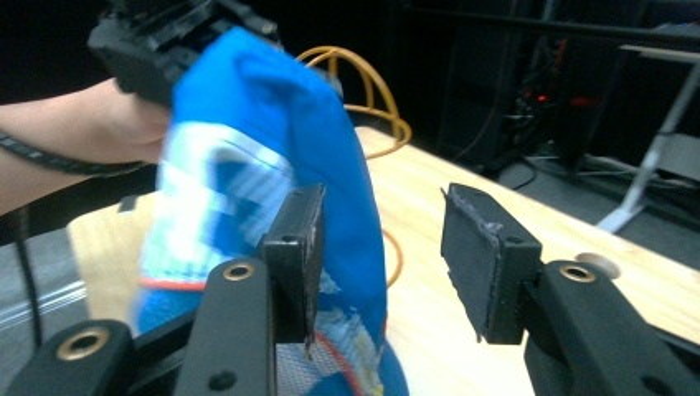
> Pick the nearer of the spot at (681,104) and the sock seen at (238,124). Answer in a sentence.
Measured from the camera, the closer of the spot at (681,104) and the sock seen at (238,124) is the sock seen at (238,124).
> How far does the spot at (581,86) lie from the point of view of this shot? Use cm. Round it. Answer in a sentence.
Looking through the camera, the spot at (581,86) is about 162 centimeters away.
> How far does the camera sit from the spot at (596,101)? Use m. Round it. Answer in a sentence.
Along the camera's viewing axis, the spot at (596,101) is 1.50 meters out.
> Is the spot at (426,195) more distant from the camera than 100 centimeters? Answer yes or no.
no
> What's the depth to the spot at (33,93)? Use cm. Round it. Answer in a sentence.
The estimated depth of the spot at (33,93) from the camera is 101 centimeters.
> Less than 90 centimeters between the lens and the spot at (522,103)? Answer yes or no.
no
